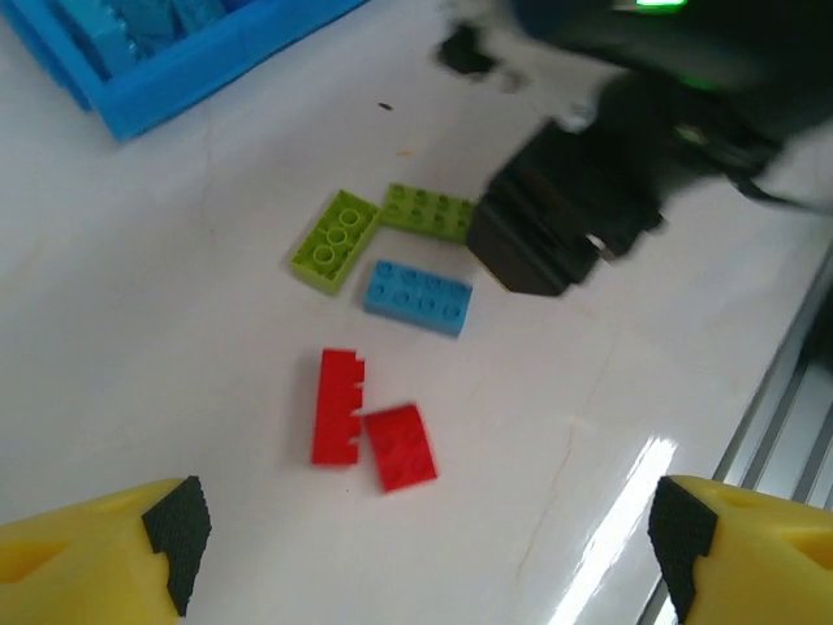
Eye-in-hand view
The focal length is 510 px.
Q1. After spinning the image a full circle, would the blue tray near x=169, y=81 lie right or left of centre? Format: JSON
A1. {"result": "left"}

Q2. Which image half, left or right, should the arm drop a lid in so it is on the other side from the part of the blue tray near x=169, y=81? Format: JSON
A2. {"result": "right"}

